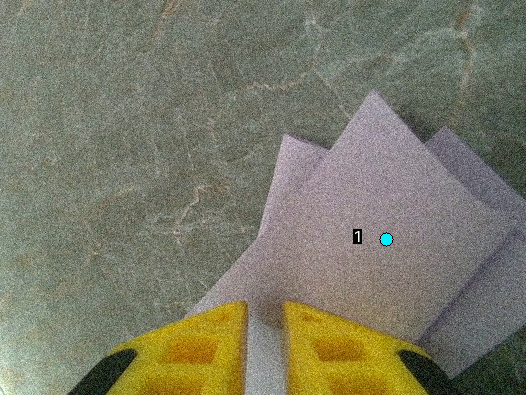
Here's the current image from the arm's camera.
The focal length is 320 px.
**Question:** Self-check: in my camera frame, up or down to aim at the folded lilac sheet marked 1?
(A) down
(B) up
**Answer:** (B) up

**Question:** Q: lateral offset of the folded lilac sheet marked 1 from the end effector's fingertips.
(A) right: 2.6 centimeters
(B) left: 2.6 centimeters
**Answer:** (A) right: 2.6 centimeters

